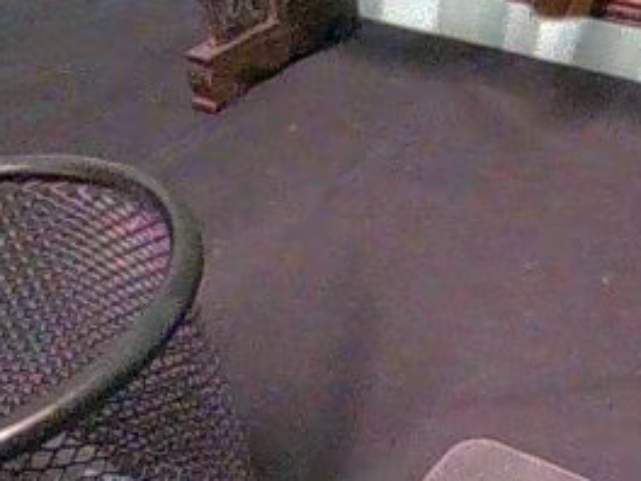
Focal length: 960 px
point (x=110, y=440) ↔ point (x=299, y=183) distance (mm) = 225
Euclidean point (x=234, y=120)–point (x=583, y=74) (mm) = 150
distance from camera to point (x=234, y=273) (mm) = 328
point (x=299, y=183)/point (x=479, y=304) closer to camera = point (x=479, y=304)
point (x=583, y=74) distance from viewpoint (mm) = 417
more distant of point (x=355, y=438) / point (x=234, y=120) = point (x=234, y=120)
